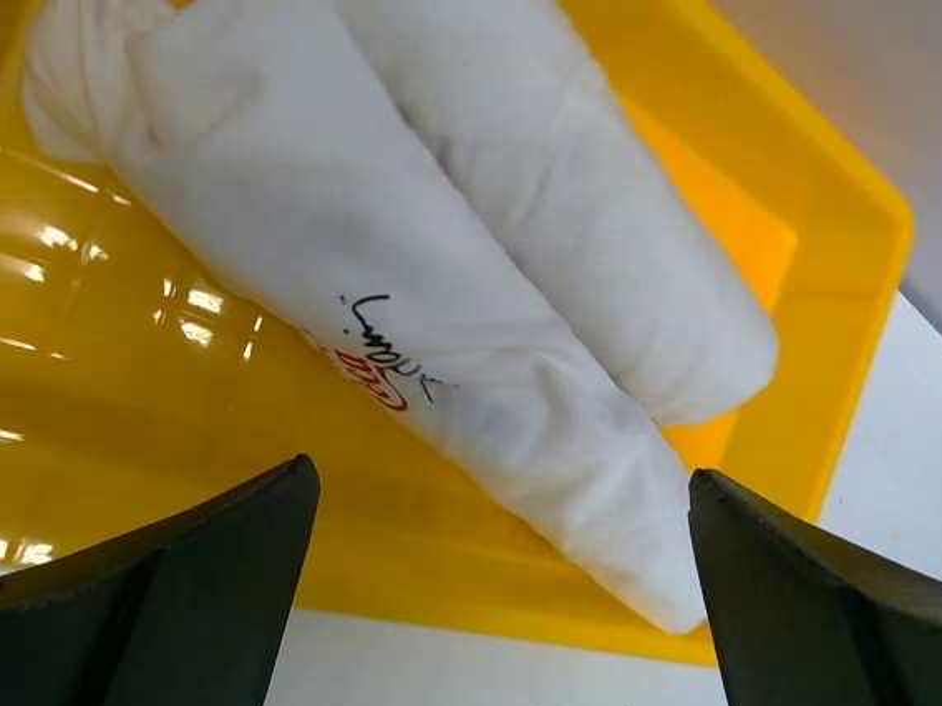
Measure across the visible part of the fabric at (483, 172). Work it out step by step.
Actual size ≈ 13.2 cm
Edge pixels: (333, 364), (581, 48)
Apparent size = √((581 − 333)² + (364 − 48)²) = 402 px
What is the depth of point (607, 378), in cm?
24.4
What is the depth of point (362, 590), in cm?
20.6
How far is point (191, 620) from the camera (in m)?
0.095
